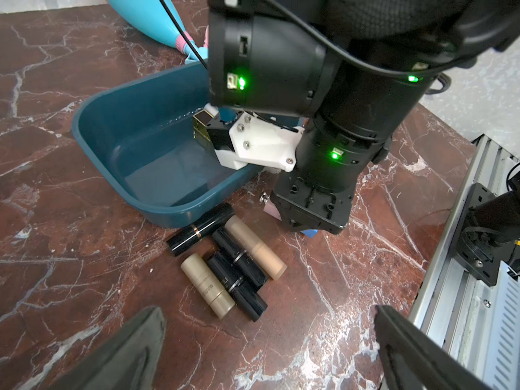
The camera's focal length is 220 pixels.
1. Which way should the end effector shift to line up with the brown gloss tube at (250, 241), left or right? Use a full sentence.
For alignment with the brown gloss tube at (250, 241), the direction of travel is left.
2. Along the gripper's pointing direction, how far is the fingertip plane from the brown gloss tube at (250, 241)? Use a full sentence.
In the gripper's forward direction, the gap from the tips to the brown gloss tube at (250, 241) measures 138 millimeters.
